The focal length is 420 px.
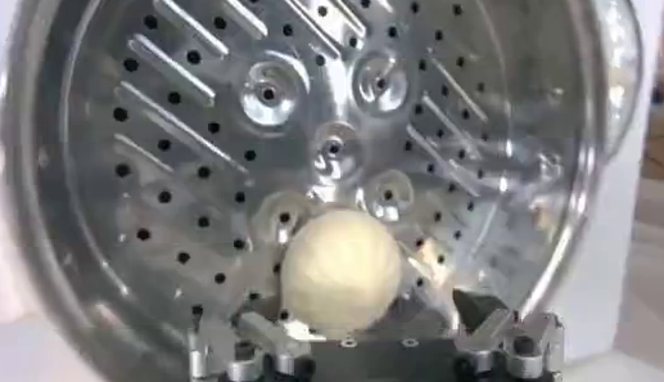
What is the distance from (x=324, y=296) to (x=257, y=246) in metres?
0.053

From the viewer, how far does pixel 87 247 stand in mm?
203

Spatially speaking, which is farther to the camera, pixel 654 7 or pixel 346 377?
pixel 654 7

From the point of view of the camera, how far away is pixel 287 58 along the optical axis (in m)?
0.239

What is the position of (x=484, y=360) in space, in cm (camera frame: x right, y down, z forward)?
(4.5, 5.0, 12.0)

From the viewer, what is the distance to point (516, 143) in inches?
11.95

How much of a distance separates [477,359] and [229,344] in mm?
74

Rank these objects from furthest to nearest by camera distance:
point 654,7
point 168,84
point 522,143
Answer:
point 654,7 → point 522,143 → point 168,84

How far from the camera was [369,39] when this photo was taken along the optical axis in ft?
0.836

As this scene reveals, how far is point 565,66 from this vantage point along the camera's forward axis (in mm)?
246

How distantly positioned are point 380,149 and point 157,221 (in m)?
0.140

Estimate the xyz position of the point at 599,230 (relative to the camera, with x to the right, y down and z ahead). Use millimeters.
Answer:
(396, 59, 597)

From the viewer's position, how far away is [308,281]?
0.232m

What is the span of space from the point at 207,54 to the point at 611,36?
551mm

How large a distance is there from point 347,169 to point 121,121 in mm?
128

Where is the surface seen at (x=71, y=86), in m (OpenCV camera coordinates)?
(-0.118, -0.047, 0.195)

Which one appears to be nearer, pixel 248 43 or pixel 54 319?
pixel 54 319

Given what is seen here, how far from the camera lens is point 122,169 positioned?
21.7 cm

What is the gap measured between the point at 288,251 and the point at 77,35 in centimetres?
15.0

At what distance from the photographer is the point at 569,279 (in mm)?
590

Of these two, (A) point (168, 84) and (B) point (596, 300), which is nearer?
(A) point (168, 84)

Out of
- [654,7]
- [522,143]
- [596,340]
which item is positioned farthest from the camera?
[596,340]

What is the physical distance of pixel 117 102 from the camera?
0.691ft
